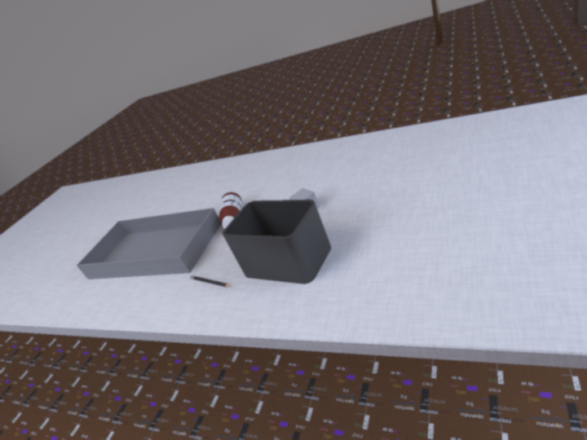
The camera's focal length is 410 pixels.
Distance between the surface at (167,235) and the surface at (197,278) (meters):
0.252
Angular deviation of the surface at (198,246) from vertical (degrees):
0
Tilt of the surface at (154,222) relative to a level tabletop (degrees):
90
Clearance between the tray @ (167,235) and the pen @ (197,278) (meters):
0.020
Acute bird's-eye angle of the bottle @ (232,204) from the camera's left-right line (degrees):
86
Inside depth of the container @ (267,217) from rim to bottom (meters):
0.101
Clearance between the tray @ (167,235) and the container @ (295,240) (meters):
0.140
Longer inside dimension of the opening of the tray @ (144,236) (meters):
0.307
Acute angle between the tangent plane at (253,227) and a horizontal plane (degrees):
90
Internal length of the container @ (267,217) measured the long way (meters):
0.148
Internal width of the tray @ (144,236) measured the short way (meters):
0.169
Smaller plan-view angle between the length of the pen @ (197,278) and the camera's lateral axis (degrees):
32
